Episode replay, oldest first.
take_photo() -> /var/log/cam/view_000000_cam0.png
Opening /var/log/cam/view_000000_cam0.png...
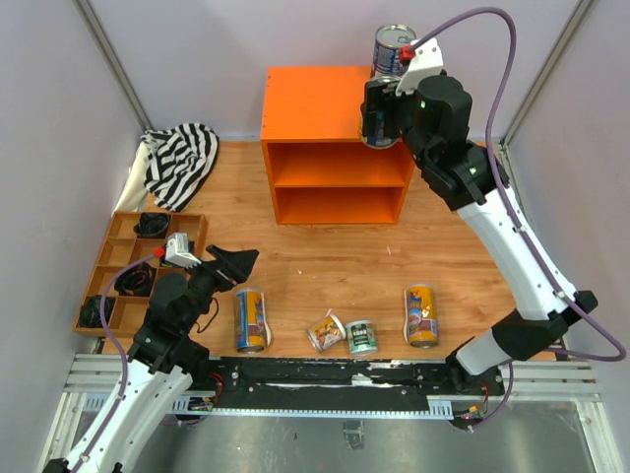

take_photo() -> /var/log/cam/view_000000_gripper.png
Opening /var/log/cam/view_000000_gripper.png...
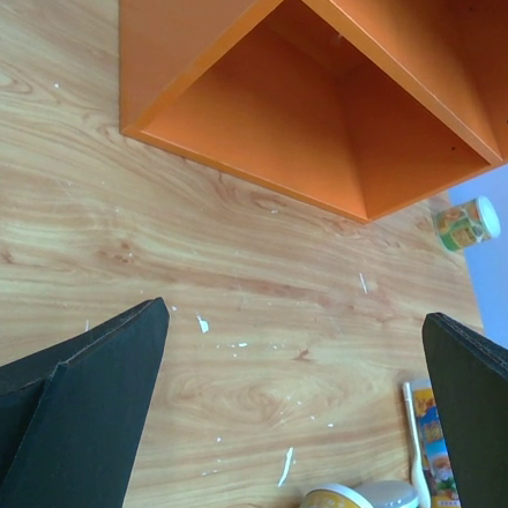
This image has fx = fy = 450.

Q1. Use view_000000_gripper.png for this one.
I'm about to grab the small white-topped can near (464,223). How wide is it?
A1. 10.2 centimetres.

